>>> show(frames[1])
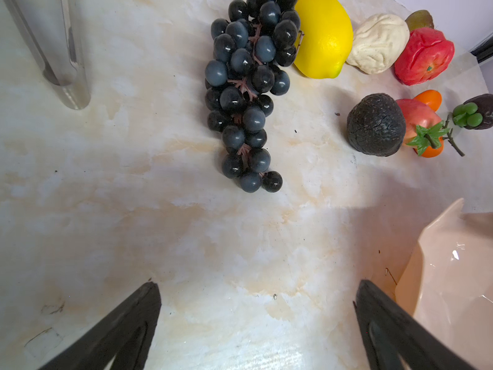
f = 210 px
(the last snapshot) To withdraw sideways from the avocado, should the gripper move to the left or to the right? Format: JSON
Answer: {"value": "left"}
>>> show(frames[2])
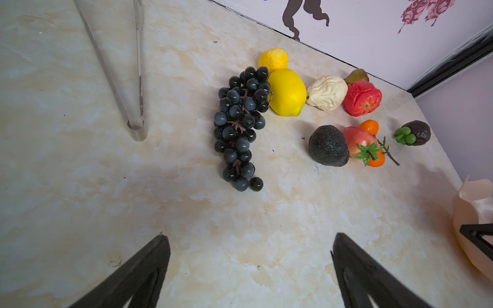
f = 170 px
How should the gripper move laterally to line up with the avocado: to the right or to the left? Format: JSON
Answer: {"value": "right"}
